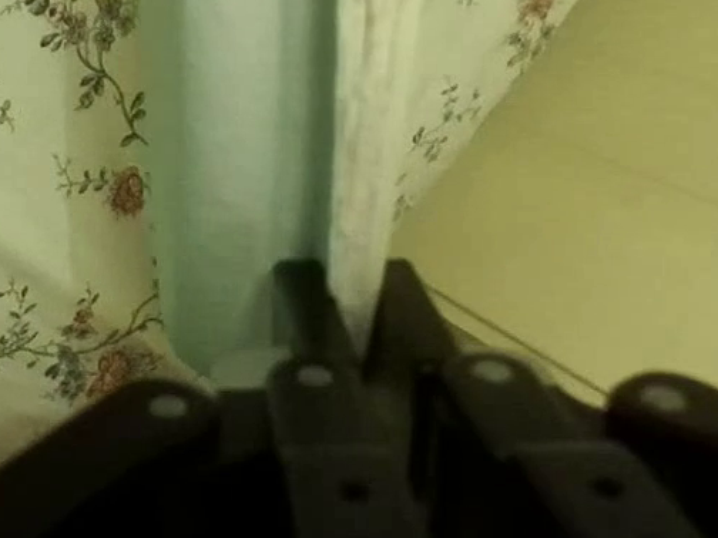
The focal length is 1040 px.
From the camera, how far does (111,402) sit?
116mm

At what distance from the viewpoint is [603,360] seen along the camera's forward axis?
689 millimetres

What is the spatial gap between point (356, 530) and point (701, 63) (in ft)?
2.292

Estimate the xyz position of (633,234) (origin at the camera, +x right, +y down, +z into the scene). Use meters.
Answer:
(0.171, -0.024, 0.713)

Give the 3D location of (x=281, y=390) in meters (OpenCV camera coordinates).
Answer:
(-0.009, 0.014, 0.126)

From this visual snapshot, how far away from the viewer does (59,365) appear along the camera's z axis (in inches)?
20.96

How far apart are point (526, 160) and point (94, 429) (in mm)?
694

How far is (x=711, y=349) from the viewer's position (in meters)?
0.659

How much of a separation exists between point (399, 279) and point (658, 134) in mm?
614

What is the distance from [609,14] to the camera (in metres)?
0.794

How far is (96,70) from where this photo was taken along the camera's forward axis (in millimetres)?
486

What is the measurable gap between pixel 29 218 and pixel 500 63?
34.7 centimetres

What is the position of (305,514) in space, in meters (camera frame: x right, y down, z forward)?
(-0.005, 0.021, 0.094)

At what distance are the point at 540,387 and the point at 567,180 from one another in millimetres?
642

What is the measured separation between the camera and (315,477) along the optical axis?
0.336 ft

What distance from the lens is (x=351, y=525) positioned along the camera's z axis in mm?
94

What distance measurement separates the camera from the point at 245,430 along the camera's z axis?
12.2 cm

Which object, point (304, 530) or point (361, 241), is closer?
point (304, 530)

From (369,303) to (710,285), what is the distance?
560 millimetres
